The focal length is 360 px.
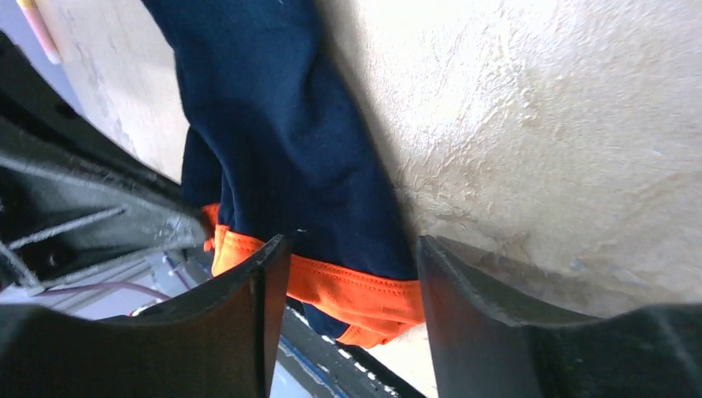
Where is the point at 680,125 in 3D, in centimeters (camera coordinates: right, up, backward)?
(7.2, 1.8, -7.9)

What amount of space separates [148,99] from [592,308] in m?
0.38

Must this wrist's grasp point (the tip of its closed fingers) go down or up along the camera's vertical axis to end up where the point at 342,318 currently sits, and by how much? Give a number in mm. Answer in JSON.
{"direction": "down", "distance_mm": 37}

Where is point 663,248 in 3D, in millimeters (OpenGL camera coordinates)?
(79, -11, -92)

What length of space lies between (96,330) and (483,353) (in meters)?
0.07

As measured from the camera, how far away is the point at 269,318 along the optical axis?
4.40 inches

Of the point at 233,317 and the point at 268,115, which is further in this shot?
the point at 268,115

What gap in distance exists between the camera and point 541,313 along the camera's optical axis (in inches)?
2.75

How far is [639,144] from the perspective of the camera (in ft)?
0.28

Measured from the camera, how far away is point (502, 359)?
63 millimetres

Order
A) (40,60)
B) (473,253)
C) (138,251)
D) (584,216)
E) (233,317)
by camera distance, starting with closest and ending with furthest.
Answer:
(233,317), (584,216), (473,253), (138,251), (40,60)

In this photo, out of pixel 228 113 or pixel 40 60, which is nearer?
pixel 228 113

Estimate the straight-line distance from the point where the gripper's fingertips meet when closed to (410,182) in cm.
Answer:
3.4

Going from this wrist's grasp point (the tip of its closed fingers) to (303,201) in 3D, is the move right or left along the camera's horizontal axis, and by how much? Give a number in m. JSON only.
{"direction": "left", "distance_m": 0.022}

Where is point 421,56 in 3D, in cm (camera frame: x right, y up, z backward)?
(2.1, 4.8, -11.7)

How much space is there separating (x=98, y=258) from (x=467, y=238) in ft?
0.53

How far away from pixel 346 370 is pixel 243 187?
182 mm

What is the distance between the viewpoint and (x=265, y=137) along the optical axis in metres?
0.16

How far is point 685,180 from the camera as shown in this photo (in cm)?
8.3

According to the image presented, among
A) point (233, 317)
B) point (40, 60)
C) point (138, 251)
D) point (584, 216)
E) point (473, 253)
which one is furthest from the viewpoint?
point (40, 60)

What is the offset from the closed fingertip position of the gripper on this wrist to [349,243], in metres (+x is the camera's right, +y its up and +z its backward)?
(-0.002, -0.001, -0.003)

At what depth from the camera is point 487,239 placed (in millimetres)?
131

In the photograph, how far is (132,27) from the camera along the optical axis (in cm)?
28.6

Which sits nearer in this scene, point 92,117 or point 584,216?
point 584,216

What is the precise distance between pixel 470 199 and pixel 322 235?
6.5 cm

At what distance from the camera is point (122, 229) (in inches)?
6.14
